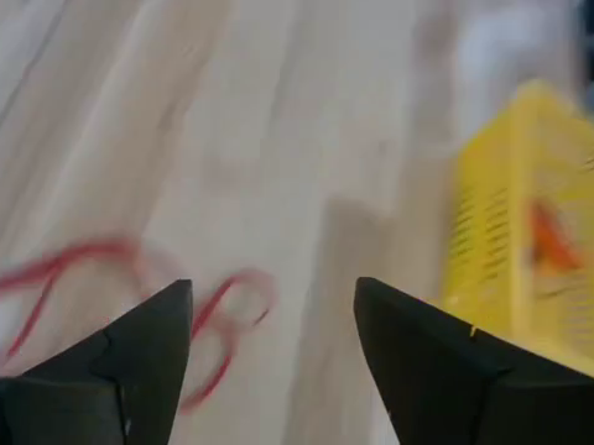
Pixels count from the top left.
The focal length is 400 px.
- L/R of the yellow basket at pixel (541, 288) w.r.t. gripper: right
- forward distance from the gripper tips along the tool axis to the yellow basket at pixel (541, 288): 121 mm
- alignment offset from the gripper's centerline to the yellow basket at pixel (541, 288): 174 mm right, then 64 mm down
